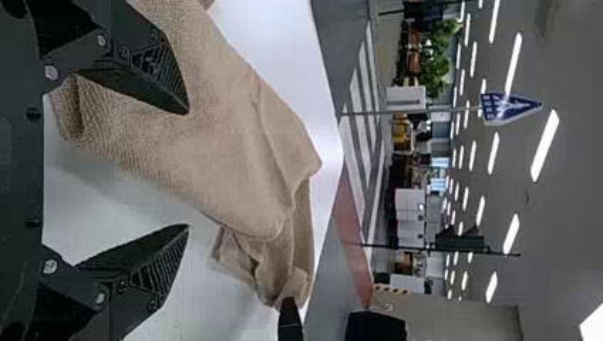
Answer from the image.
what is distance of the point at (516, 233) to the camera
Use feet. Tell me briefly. Around 17.3 ft.
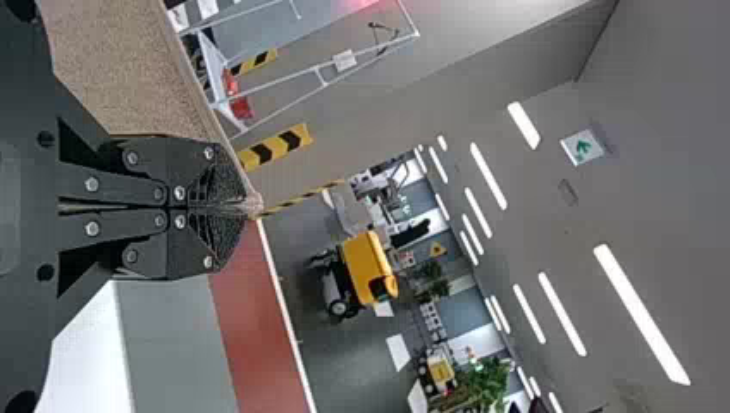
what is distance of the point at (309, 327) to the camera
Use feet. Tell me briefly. Around 10.6 ft.
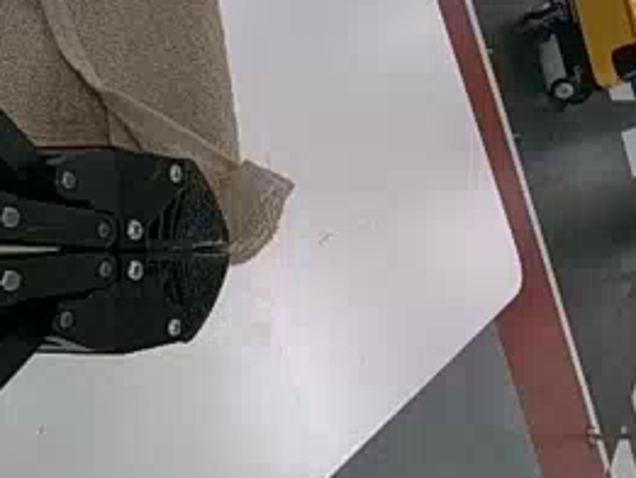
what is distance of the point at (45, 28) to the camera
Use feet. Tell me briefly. Around 0.9 ft.
